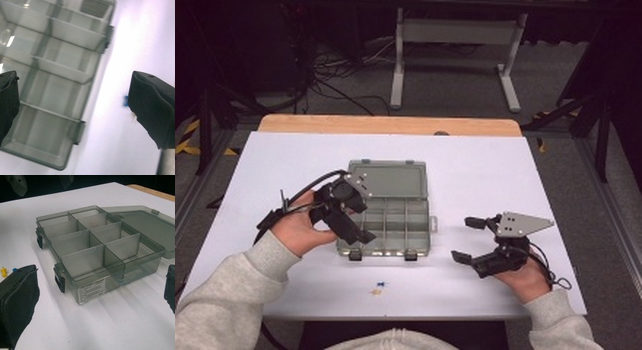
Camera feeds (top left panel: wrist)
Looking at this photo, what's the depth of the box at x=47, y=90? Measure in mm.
195 millimetres
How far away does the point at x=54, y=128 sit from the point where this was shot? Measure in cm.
19 centimetres
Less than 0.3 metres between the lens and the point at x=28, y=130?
yes
